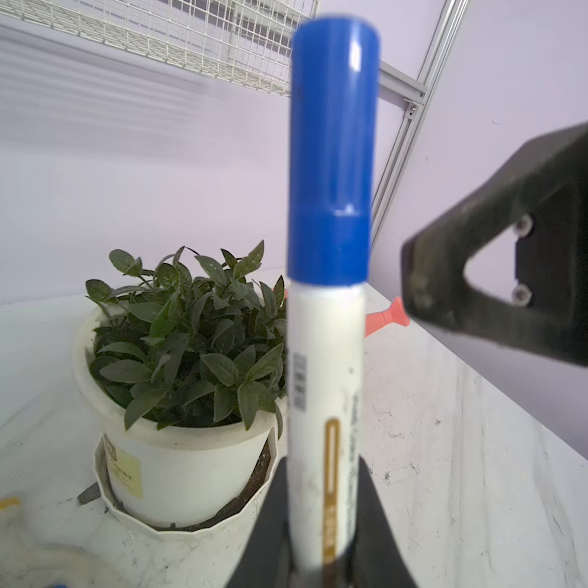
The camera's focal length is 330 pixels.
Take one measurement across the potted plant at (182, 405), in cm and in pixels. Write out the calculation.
Physical size ≈ 20.4 cm
Opposite edges: (174, 253), (190, 525)
Apparent size = √((190 - 174)² + (525 - 253)²) = 272 px
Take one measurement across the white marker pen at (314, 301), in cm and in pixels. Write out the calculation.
Physical size ≈ 1.2 cm
Opposite edges: (287, 301), (364, 303)
Apparent size = √((364 - 287)² + (303 - 301)²) = 77 px
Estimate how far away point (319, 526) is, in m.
0.06
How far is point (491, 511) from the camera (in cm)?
38.7
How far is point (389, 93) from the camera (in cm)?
62.9
